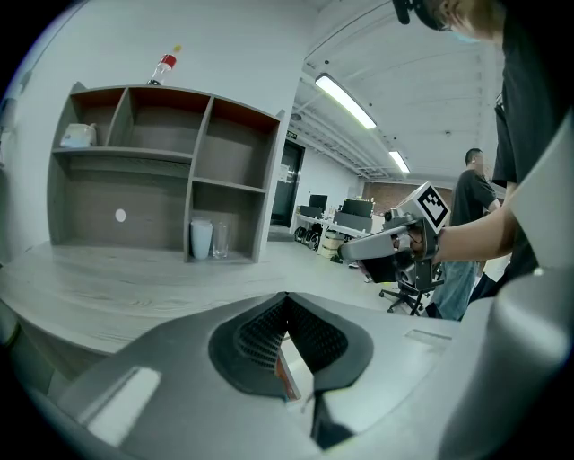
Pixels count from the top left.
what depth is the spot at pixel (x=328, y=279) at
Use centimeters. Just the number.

192.0

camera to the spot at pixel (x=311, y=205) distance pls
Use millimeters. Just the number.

3491

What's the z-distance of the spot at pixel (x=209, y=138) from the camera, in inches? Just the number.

16.8

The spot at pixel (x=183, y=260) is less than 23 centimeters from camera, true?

nope

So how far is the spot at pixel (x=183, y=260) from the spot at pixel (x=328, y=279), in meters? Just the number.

1.939

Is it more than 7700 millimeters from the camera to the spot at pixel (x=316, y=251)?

nope

